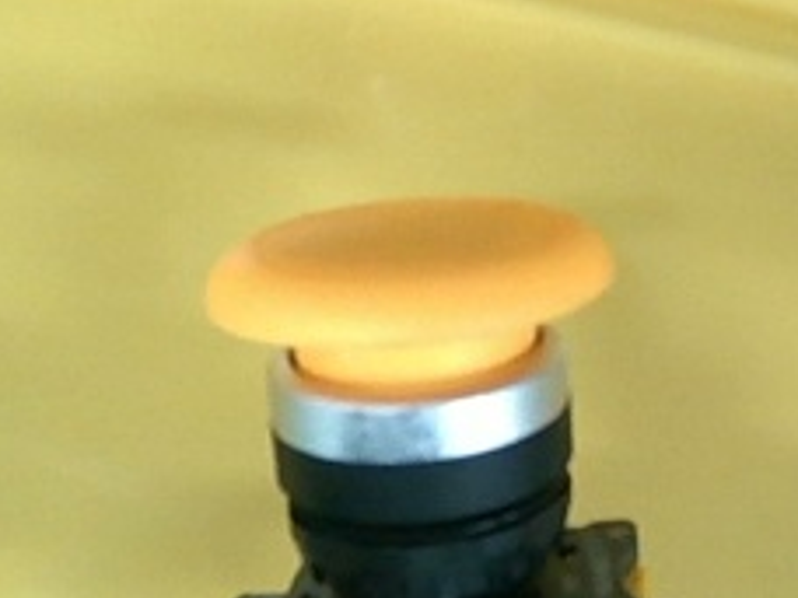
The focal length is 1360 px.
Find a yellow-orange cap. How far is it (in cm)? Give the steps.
Pixel: (411, 292)
Edge pixels: (208, 297), (589, 297)
Span in the image = 589 - 208 = 381 px
Real span ≈ 3.7 cm
Depth = focal length * real span / span in the image = 1360 * 3.7 / 381 = 13.2 cm
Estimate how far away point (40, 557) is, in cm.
20.8
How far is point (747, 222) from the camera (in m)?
0.196
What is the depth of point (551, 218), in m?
0.143
